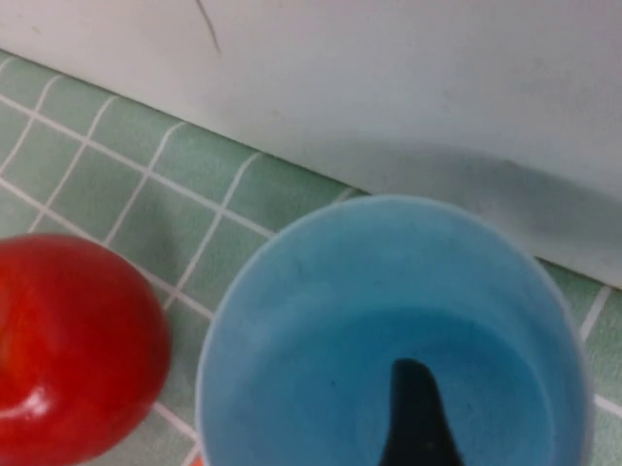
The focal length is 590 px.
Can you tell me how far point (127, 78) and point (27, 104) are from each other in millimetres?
108

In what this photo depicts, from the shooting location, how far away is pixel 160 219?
0.30 metres

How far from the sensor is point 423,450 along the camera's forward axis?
3.14 inches

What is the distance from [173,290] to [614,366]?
18.5cm

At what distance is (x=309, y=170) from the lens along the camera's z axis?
0.902 ft

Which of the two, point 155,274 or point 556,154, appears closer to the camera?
point 556,154

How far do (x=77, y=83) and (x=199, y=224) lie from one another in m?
0.14

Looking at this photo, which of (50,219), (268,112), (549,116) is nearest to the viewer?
(549,116)

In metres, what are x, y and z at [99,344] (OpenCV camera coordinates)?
(-0.067, 0.035, 0.195)

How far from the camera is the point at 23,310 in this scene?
188 millimetres

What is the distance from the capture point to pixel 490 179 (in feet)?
0.63

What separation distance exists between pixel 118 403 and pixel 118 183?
0.15 metres

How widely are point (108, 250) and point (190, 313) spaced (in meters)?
0.06

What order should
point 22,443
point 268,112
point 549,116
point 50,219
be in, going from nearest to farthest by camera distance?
1. point 549,116
2. point 22,443
3. point 268,112
4. point 50,219

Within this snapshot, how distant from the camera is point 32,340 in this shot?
18.6 cm

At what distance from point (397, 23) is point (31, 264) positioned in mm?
139

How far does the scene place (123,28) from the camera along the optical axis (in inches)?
9.60

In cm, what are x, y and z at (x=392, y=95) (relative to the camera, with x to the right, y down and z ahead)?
(2.7, -4.4, 17.8)

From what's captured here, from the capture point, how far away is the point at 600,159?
153mm

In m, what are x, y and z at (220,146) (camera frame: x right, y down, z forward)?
(-0.043, -0.048, 0.301)

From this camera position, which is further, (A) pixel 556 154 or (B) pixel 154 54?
(B) pixel 154 54

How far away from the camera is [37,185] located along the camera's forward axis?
339 mm

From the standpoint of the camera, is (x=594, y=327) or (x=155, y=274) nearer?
(x=594, y=327)
